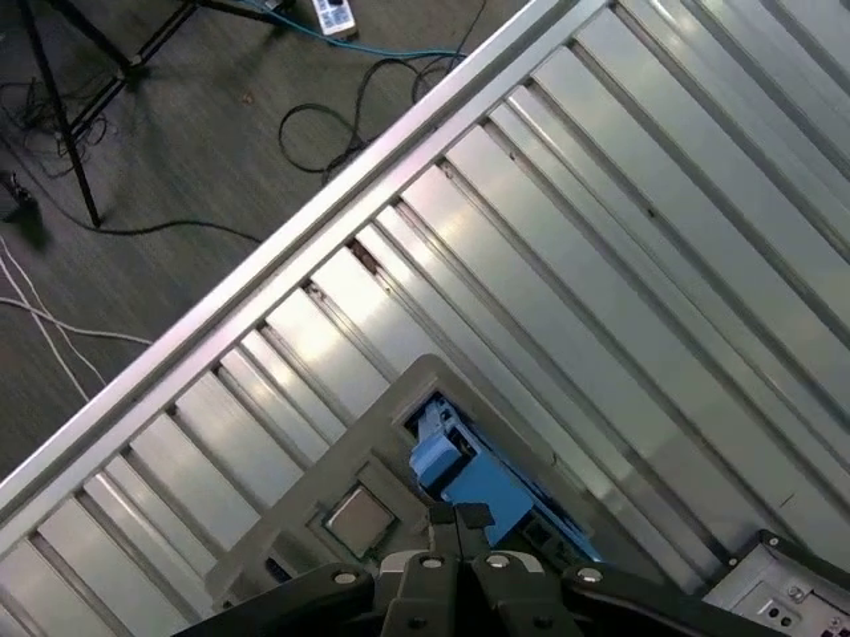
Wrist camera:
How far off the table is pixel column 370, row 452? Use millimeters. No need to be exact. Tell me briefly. Its height is 18 mm.
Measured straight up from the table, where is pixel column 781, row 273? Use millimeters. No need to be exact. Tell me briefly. It's 0 mm up.
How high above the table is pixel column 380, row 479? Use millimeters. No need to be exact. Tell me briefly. It's 17 mm up.
